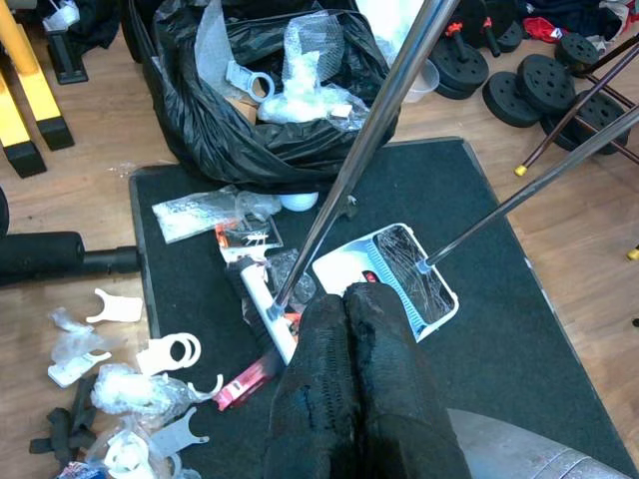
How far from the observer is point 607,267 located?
1083 millimetres

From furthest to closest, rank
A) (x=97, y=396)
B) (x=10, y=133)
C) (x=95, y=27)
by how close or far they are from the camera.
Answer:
1. (x=95, y=27)
2. (x=10, y=133)
3. (x=97, y=396)

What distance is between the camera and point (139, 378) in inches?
26.10

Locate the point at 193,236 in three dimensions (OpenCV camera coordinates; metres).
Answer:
(-0.267, -0.002, 0.809)

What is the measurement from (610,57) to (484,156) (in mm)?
454

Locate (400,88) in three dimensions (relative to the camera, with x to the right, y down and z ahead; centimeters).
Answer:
(5.6, -11.1, 30.1)

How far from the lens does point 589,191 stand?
1192mm

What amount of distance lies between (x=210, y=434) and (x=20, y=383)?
314 millimetres

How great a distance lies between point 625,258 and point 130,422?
1257 millimetres

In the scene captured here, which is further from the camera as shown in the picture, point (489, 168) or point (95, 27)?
point (489, 168)

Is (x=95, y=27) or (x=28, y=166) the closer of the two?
(x=28, y=166)

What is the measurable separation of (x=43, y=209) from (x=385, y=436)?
90.2cm

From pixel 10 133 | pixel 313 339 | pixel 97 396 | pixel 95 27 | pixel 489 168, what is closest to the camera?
pixel 313 339

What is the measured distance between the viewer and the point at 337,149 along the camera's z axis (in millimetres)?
810

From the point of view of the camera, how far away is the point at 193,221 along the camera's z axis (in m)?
0.81

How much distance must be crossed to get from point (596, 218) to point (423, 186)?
0.55m

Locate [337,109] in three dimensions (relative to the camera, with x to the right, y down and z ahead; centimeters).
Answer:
(2.2, -24.3, 76.7)

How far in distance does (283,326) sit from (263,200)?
29.8 cm

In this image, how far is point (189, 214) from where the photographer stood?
32.02 inches

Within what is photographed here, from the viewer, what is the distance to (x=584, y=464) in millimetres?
304

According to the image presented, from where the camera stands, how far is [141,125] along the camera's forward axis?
89.4 centimetres

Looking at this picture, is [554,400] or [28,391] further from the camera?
[554,400]

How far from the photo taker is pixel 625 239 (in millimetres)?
1146
